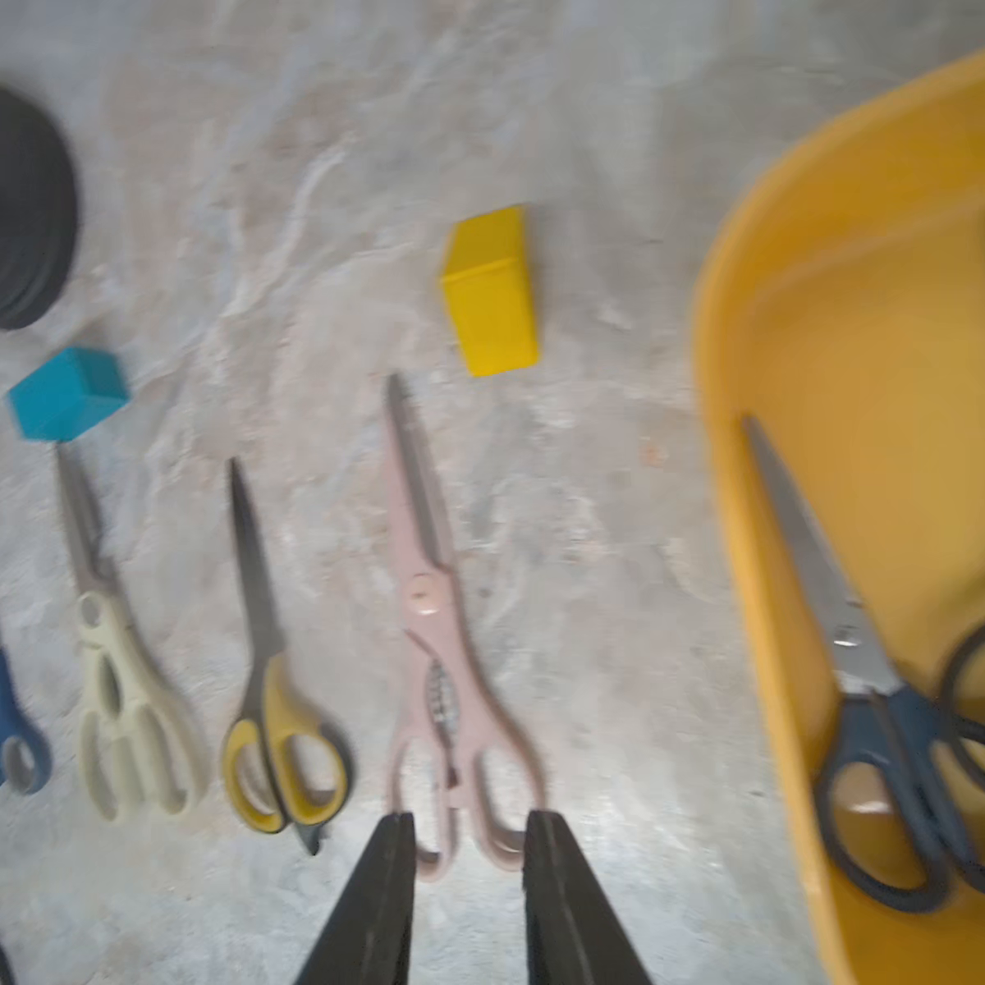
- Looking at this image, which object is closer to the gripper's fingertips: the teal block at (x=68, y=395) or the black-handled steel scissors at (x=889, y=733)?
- The black-handled steel scissors.
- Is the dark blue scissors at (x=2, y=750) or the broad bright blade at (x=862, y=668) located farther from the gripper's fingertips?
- The dark blue scissors.
